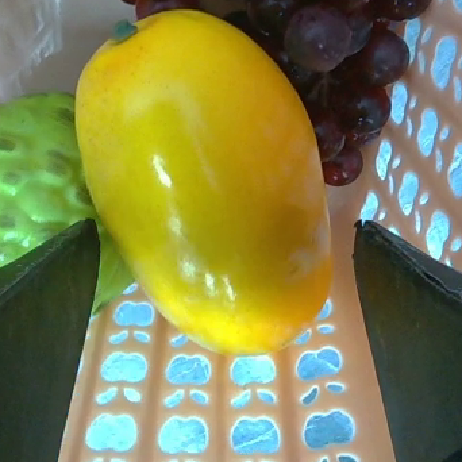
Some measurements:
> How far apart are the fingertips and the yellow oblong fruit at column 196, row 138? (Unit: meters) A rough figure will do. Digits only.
0.03
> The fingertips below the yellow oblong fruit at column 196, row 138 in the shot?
yes
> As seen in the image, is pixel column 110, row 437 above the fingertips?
no
